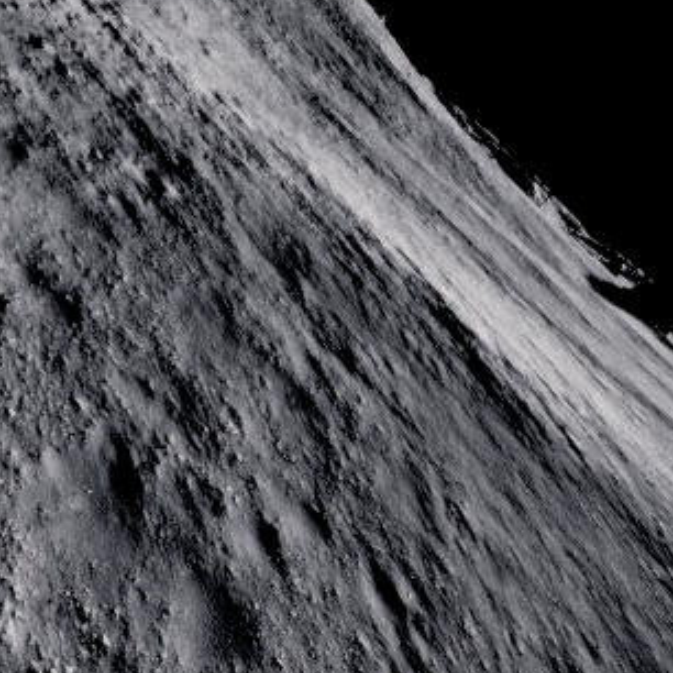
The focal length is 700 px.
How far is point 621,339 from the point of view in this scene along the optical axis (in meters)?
56.8

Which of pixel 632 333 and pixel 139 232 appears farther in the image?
pixel 632 333

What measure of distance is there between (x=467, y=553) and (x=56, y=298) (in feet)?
23.6

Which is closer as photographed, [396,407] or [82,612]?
[82,612]

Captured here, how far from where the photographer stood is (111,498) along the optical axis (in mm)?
7205

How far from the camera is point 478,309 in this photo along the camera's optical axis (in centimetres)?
2465

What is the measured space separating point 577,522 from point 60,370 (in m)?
11.5

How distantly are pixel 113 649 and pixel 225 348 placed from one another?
4838 millimetres

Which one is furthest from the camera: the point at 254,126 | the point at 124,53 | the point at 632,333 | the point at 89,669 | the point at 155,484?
the point at 632,333

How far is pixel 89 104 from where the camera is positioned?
13148 millimetres

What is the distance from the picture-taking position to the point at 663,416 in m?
36.3

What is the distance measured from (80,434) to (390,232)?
60.9ft

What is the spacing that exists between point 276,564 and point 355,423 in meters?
3.70

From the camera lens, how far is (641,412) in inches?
1262

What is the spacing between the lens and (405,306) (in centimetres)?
1818

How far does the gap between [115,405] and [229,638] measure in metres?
2.64

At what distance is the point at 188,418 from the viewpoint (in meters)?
8.82

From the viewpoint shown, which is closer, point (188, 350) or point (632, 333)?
point (188, 350)

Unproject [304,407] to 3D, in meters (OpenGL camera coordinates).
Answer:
(-0.53, -0.99, -10.96)

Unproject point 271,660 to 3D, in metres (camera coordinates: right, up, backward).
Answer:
(-0.68, -3.07, -7.49)

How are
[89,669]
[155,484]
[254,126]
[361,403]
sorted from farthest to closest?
[254,126] > [361,403] > [155,484] > [89,669]

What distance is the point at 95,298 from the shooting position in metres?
9.00

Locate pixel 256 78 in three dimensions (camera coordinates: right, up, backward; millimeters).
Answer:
(-3883, 12503, -32128)
